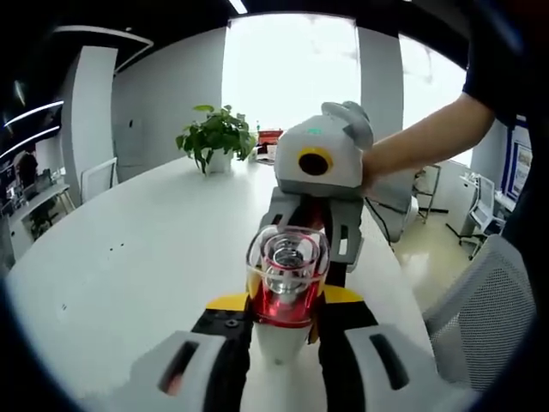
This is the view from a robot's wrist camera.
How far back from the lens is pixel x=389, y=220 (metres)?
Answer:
About 1.17 m.
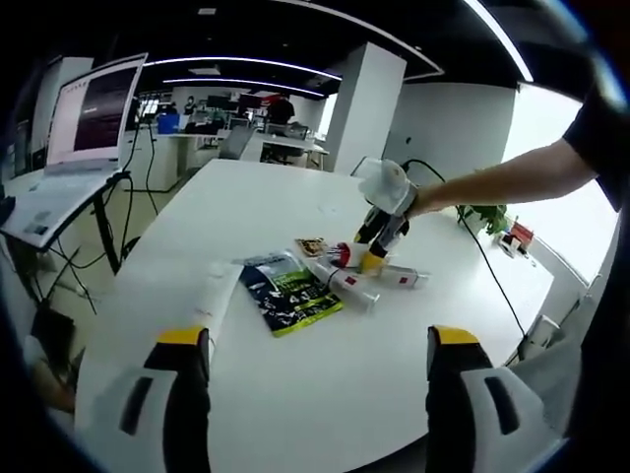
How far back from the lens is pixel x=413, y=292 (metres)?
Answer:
About 0.37 m.
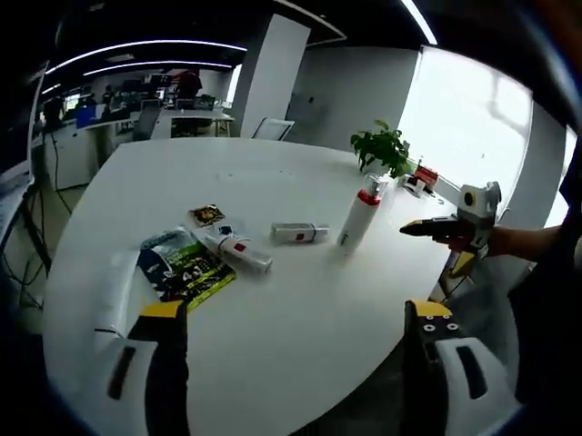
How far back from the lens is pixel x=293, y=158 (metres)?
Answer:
About 0.92 m.
